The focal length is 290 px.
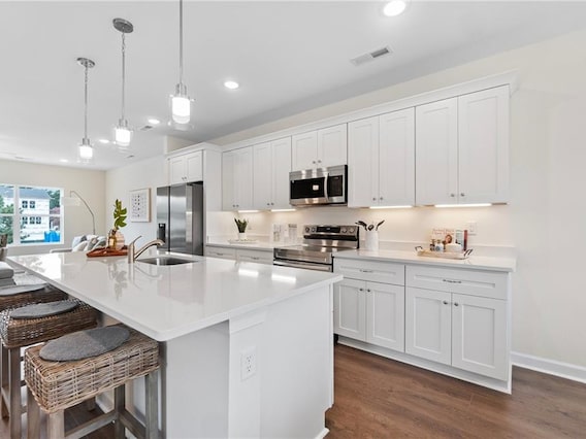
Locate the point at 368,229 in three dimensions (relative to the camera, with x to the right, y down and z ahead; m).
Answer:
(0.84, 0.11, 3.23)

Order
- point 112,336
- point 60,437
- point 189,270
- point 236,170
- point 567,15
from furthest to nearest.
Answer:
point 236,170
point 567,15
point 189,270
point 112,336
point 60,437

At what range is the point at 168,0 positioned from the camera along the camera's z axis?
1977mm

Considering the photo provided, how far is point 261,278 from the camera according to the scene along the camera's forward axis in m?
1.59

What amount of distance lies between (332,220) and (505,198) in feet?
5.88

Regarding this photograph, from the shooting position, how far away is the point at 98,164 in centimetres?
773

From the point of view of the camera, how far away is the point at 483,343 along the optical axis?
7.13 feet

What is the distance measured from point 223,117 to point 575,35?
383cm

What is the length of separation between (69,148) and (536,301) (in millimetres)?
7864

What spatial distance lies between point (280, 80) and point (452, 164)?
1.96 meters

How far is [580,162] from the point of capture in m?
2.33

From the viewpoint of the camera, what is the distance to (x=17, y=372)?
1.54 meters

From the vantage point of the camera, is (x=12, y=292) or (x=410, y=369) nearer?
(x=12, y=292)

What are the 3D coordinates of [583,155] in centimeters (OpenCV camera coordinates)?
(229, -51, 232)

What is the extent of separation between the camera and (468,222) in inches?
109

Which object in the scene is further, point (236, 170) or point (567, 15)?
point (236, 170)

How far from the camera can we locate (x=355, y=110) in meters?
3.39

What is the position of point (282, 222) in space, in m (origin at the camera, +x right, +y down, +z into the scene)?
(-0.16, 0.04, 4.24)

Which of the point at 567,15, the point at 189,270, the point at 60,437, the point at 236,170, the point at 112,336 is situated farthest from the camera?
the point at 236,170

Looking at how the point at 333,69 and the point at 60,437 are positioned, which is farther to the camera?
the point at 333,69

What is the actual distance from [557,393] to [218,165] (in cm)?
450

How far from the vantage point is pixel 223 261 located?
7.52ft

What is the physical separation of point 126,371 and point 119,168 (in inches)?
329
